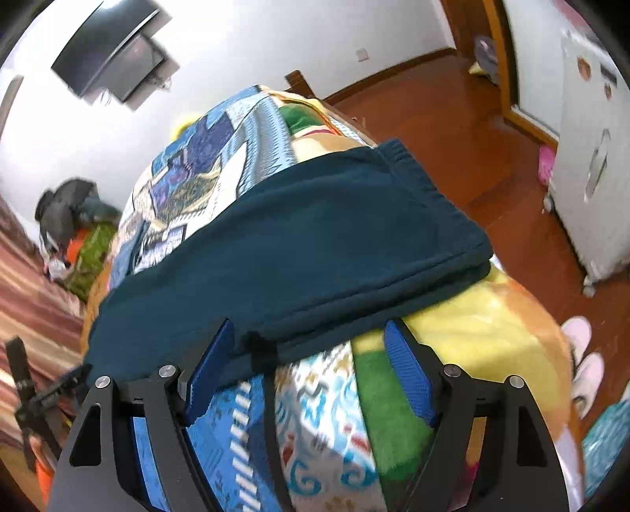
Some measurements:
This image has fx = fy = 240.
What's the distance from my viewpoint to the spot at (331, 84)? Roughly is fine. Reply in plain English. Maybe 135 centimetres.
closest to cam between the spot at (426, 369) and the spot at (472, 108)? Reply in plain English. That would be the spot at (426, 369).
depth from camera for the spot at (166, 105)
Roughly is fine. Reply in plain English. Somewhere near 109 centimetres.
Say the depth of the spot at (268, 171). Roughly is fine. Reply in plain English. 27 centimetres from the camera.
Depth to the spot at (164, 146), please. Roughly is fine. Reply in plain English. Roughly 129 centimetres from the viewpoint.
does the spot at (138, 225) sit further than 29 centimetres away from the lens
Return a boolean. True
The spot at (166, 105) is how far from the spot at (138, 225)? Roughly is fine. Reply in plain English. About 98 centimetres apart.
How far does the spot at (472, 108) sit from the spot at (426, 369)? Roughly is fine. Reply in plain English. 149 centimetres or so.
